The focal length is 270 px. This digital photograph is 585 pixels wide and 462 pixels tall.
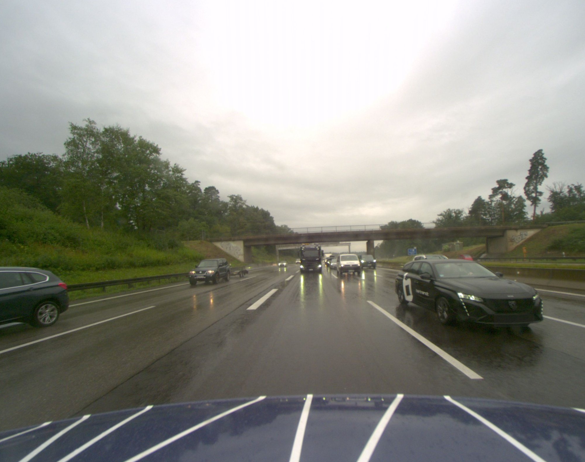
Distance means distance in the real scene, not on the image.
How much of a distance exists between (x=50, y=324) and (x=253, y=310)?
5284mm

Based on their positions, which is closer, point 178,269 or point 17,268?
point 17,268

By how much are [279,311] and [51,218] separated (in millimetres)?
22363

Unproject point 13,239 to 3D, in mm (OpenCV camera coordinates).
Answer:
(-16220, 637, 16952)

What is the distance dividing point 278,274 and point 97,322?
71.1ft

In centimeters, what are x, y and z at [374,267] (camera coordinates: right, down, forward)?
(1176, 526, 3682)

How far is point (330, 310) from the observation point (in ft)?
26.9

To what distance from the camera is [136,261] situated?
887 inches

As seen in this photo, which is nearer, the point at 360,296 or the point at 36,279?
the point at 36,279

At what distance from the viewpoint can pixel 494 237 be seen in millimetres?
50213

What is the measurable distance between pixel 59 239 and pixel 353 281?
22.2 metres

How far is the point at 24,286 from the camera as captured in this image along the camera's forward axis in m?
8.16

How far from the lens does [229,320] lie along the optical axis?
24.3 ft

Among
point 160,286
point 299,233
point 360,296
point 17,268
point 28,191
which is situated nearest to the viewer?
point 360,296

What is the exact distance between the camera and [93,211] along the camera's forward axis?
25.0 meters

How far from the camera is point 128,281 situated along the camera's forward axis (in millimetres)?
16697

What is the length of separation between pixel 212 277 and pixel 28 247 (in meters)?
10.6

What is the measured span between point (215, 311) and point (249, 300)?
250 centimetres

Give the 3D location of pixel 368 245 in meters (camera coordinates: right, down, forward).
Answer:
(15.26, 2.96, 51.90)

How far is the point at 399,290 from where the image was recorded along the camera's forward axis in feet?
27.4

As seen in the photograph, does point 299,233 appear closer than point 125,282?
No

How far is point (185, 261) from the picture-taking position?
30.6 metres

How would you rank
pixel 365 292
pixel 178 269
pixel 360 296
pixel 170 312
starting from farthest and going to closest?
pixel 178 269, pixel 365 292, pixel 360 296, pixel 170 312
